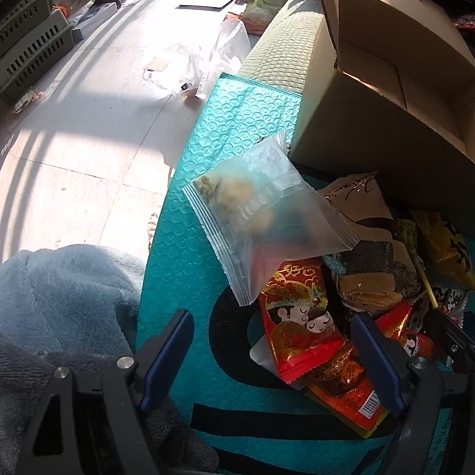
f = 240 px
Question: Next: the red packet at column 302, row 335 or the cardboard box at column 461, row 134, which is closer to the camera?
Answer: I'd say the red packet.

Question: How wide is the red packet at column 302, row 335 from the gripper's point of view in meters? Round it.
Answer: Close to 0.04 meters.

